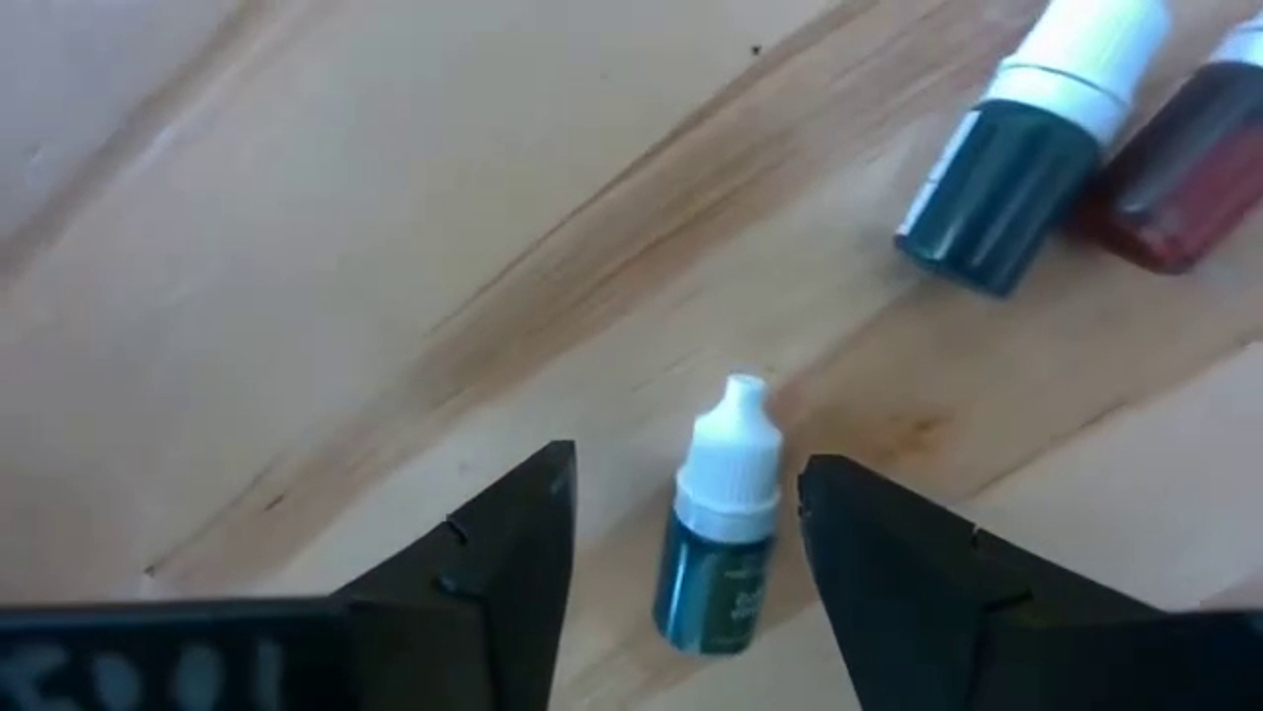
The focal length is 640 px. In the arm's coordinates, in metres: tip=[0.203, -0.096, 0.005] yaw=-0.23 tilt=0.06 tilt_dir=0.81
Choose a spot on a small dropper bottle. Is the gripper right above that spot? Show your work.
Small dropper bottle: at (715, 532)
Where the gripper would land: (695, 473)
Offset right in the image ≈ 0.003 m
Offset up in the image ≈ -0.008 m
Image right, in the arm's axes = (cos(yaw), sin(yaw)) = (cos(-0.23), sin(-0.23)) = (0.974, -0.228)
Image up, in the arm's axes = (-sin(yaw), cos(yaw)) = (0.228, 0.974)
Move = offset right · image right + offset up · image up = 0.003 · (0.974, -0.228) + (-0.008) · (0.228, 0.974) = (0.001, -0.008) m
New position = tip + move = (0.203, -0.096) + (0.001, -0.008) = (0.204, -0.104) m
Length of the move = √(0.001² + (-0.008)²) = 0.008 m
Lined up (within 0.02 m)? 0.008 < 0.02, so yes
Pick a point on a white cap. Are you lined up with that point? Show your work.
White cap: at (1078, 54)
Where the gripper would land: (695, 473)
Offset right in the image ≈ 0.048 m
Offset up in the image ≈ 0.065 m
Image right, in the arm's axes = (cos(yaw), sin(yaw)) = (cos(-0.23), sin(-0.23)) = (0.974, -0.228)
Image up, in the arm's axes = (-sin(yaw), cos(yaw)) = (0.228, 0.974)
Move = offset right · image right + offset up · image up = 0.048 · (0.974, -0.228) + 0.065 · (0.228, 0.974) = (0.062, 0.052) m
New position = tip + move = (0.203, -0.096) + (0.062, 0.052) = (0.265, -0.044) m
Length of the move = √(0.062² + 0.052²) = 0.081 m
Lined up (within 0.02 m)? 0.081 ≥ 0.02, so no
